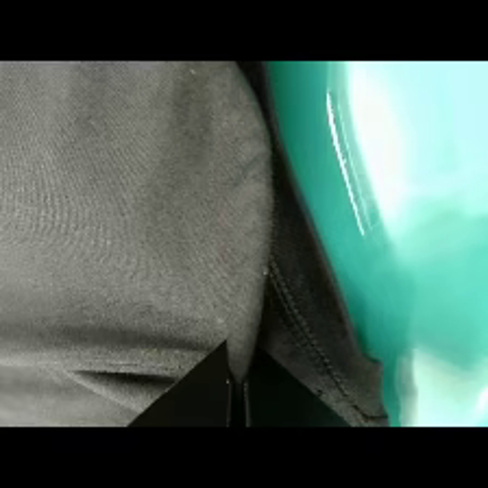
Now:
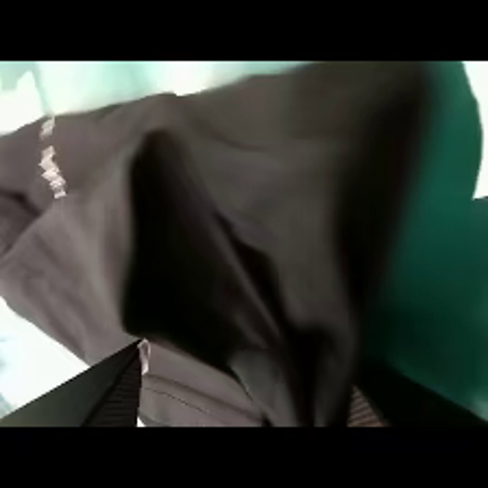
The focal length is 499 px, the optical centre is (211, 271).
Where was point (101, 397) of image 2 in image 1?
on the gripper
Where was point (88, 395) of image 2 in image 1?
on the gripper
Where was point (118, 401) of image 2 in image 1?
on the gripper
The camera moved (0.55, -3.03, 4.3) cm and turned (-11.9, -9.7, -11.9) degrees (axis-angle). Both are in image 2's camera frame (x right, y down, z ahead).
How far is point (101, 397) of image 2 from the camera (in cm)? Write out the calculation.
In image 1: it moves with the camera, so can't triangulate
Estimated depth ≈ 12.4 cm
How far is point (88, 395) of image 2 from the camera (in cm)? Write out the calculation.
In image 1: it moves with the camera, so can't triangulate
Estimated depth ≈ 12.2 cm
